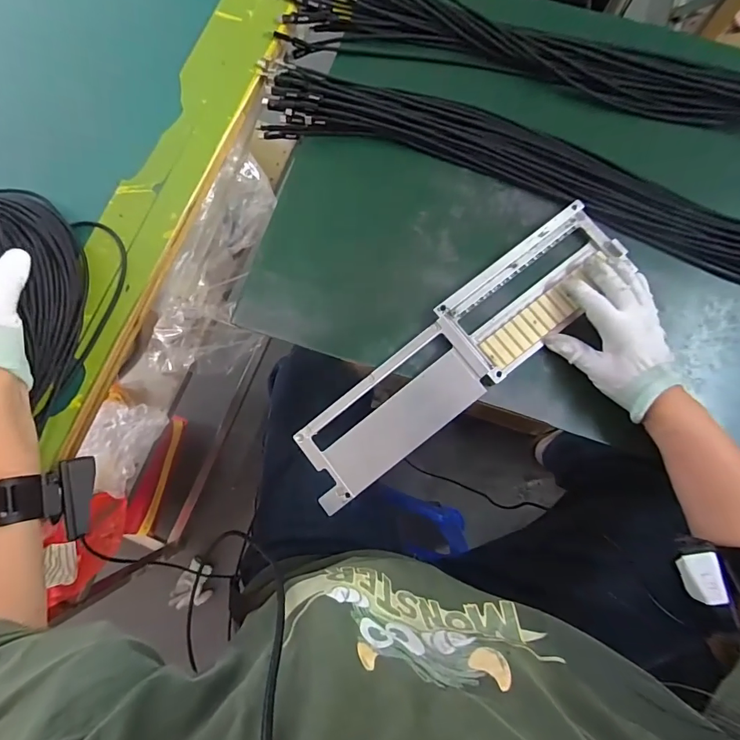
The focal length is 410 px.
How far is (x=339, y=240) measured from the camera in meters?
0.456

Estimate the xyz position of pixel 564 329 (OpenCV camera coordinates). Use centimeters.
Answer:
(20.3, -4.2, 43.1)

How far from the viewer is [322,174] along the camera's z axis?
0.461 metres

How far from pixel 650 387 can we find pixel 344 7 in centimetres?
54.9

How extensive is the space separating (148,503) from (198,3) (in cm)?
103.3

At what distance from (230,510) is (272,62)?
1042 mm

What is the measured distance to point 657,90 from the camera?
0.473 m

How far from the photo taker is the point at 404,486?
46.56 inches

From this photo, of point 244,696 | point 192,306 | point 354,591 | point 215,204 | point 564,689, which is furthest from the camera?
point 192,306

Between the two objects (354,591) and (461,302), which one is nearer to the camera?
(354,591)

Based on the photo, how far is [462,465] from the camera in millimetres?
1244

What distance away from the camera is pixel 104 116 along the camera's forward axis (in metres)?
0.548

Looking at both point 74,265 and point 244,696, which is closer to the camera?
point 244,696

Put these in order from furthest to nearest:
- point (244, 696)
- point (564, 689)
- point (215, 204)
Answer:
1. point (215, 204)
2. point (564, 689)
3. point (244, 696)

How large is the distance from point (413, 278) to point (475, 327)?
83 mm

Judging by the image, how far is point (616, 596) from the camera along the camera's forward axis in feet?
1.440

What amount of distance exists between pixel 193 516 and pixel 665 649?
105.2cm

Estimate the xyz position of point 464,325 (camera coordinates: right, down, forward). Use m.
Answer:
(0.099, -0.047, 0.436)

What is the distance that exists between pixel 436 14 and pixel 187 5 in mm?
358

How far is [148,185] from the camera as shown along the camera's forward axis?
45.6 cm

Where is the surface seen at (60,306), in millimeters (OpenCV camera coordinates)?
(-306, -63, 410)

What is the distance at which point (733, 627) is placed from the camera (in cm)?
34.1

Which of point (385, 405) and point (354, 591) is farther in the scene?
point (385, 405)
